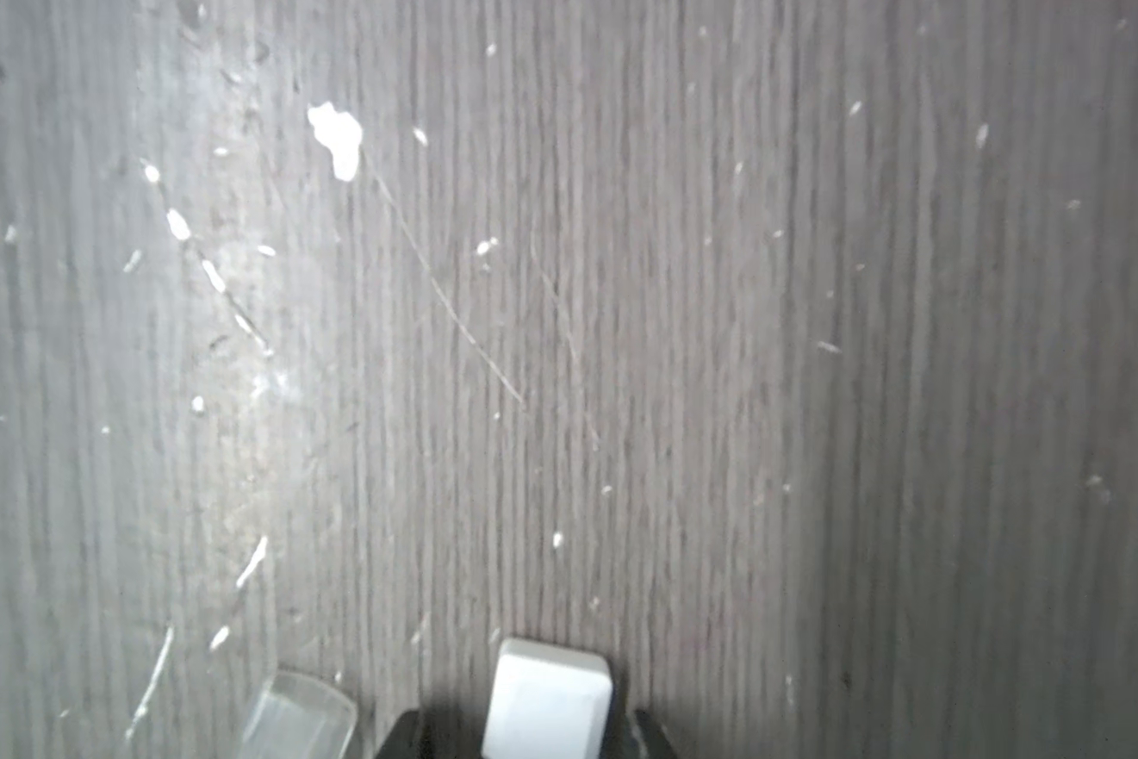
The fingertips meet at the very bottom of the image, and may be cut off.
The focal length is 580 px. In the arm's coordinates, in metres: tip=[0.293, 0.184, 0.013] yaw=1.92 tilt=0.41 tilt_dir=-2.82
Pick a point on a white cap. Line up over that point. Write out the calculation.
White cap: pixel (546, 714)
Where the gripper would land: (540, 738)
Gap right in the image ~ 0.001 m
Gap up in the image ~ 0.006 m
Image right, in the arm's axes = (cos(yaw), sin(yaw)) = (cos(1.92), sin(1.92)) = (-0.342, 0.940)
Image up, in the arm's axes = (-sin(yaw), cos(yaw)) = (-0.940, -0.342)
Move = gap right * image right + gap up * image up = 0.001 * (-0.342, 0.940) + 0.006 * (-0.940, -0.342) = (-0.006, -0.001) m
Goal = tip + move = (0.293, 0.184) + (-0.006, -0.001) = (0.287, 0.183) m
Distance to move = sqrt((-0.006)**2 + (-0.001)**2) = 0.006 m
Already lined up (within 0.02 m)? 0.006 < 0.02, so yes
